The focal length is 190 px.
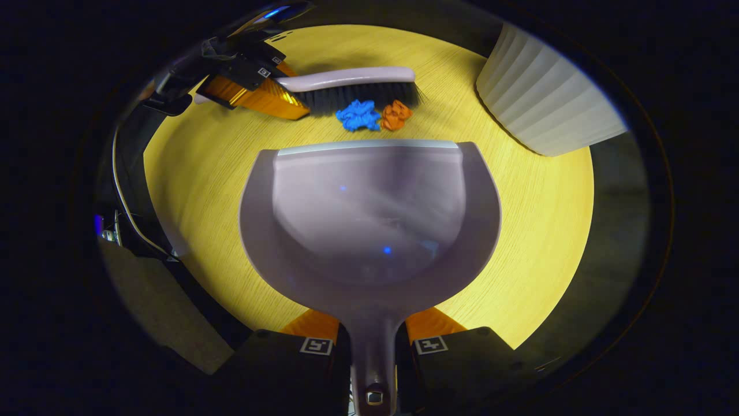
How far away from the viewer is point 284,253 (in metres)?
0.148

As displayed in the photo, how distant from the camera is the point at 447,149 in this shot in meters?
0.168

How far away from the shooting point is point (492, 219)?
0.127 m

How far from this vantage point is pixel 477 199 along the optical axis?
0.150 metres

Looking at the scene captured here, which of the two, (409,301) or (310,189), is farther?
(310,189)

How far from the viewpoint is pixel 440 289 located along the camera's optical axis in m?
0.114

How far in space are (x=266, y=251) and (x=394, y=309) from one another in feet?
0.362

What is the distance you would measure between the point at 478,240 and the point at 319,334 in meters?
0.137

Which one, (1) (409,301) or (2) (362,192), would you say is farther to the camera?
(2) (362,192)

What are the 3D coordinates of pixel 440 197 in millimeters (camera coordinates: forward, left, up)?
(167, -67, 17)

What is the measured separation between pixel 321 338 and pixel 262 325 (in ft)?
0.605

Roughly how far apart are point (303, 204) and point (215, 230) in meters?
0.156

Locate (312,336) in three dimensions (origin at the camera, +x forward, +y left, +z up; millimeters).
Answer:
(75, 31, -75)

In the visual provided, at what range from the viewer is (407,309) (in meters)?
0.101

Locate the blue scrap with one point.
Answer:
[357,115]

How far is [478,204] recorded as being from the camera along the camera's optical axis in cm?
14.7

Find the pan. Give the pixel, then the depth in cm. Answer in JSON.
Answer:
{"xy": [369, 214], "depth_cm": 16.7}

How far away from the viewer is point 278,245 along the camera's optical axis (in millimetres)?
148
